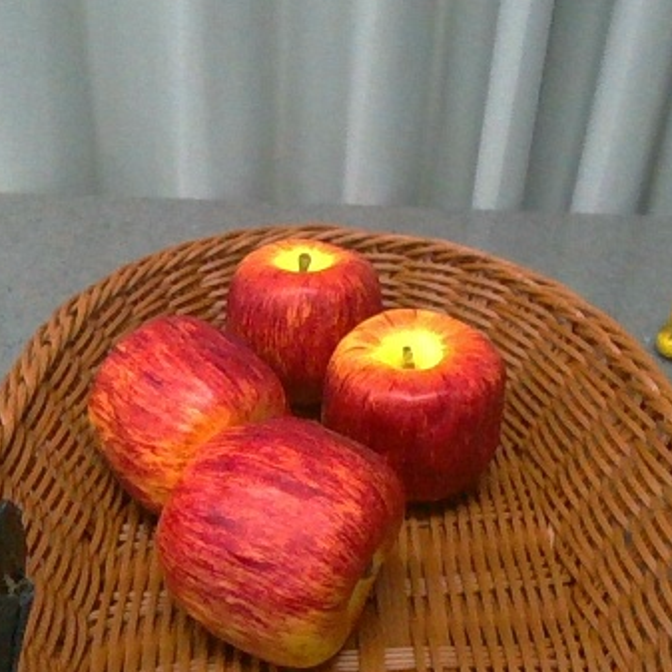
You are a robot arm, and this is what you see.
Determine the physical width of the apple at (278,531). -> Maybe 6.1 centimetres.
Say the depth of the apple at (278,531). -> 21.5 centimetres.
